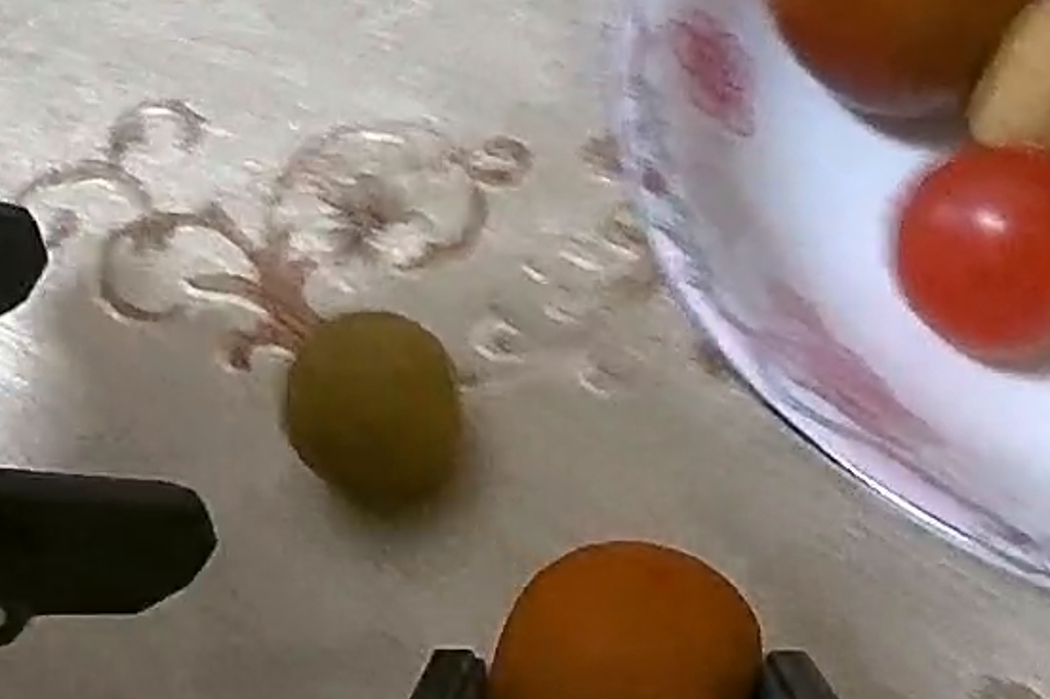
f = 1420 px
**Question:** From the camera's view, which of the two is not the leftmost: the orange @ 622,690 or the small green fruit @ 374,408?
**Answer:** the orange

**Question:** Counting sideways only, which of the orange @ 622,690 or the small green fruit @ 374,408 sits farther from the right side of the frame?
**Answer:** the small green fruit

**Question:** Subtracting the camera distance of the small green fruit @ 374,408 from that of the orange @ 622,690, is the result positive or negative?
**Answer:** negative

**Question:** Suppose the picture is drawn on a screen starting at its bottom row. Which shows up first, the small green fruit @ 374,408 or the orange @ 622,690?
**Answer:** the orange

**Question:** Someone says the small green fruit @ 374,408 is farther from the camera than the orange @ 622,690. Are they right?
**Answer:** yes

